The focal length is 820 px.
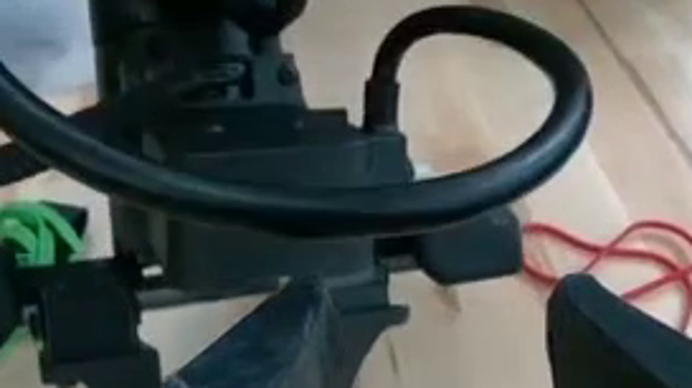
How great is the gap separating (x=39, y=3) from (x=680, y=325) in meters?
0.31

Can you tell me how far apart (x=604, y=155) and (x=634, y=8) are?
0.473 feet

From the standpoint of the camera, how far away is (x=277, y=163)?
0.602 feet

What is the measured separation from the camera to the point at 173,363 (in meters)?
0.30

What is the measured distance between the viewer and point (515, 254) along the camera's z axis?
0.828ft

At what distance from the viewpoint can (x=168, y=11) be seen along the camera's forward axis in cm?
22.3

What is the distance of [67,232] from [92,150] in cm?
20.4

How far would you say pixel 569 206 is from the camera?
1.192ft

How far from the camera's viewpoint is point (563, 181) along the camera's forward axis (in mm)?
376

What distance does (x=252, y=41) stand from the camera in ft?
0.77

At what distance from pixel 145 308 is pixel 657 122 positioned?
0.29 m

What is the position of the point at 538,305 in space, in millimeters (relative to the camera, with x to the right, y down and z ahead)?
(76, 44, 324)

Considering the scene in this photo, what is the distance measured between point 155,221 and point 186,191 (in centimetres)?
7.0

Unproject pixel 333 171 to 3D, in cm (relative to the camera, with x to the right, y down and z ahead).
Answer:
(-0.3, -0.5, 18.5)

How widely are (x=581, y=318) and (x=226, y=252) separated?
11.1 cm

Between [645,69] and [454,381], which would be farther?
[645,69]

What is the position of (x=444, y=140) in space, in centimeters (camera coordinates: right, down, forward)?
(4.8, -2.6, 39.6)

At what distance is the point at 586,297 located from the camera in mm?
96

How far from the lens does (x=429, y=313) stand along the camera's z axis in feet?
1.05
